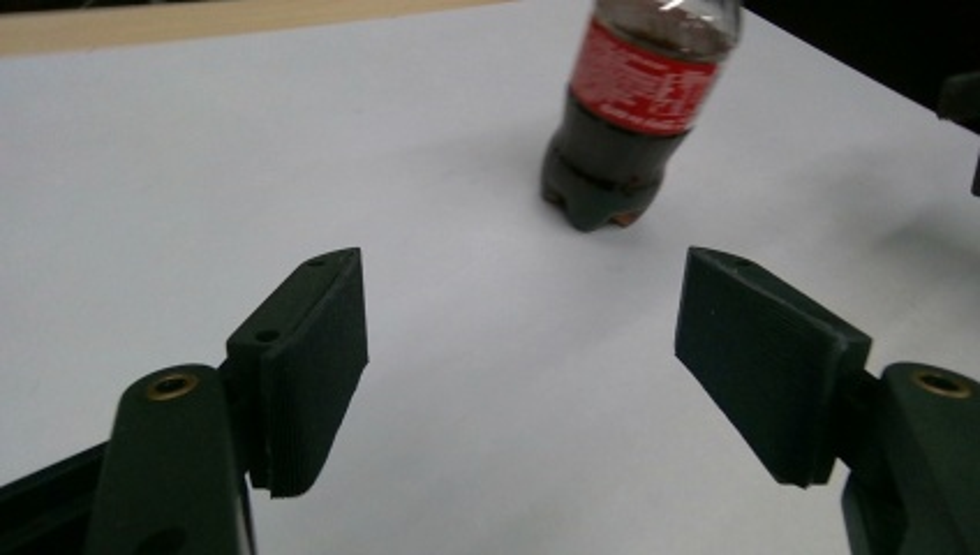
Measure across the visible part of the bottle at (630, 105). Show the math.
Physical size: about 5.7 cm
Opposite edges: (568, 85), (689, 125)
Apparent size = sqrt((689 - 568)^2 + (125 - 85)^2) = 127 px
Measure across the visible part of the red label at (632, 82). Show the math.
Physical size: about 5.5 cm
Opposite edges: (578, 62), (697, 106)
Apparent size = sqrt((697 - 578)^2 + (106 - 62)^2) = 127 px
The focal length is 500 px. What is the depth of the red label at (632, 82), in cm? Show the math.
Distance = focal length * physical size / apparent size = 500 * 5.5 / 127 = 21.7 cm
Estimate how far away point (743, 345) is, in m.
0.086
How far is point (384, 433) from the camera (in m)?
0.182
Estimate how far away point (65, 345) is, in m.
0.181
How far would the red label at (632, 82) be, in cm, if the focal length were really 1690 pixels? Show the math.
Distance = focal length * physical size / apparent size = 1690 * 5.5 / 127 = 73.2 cm
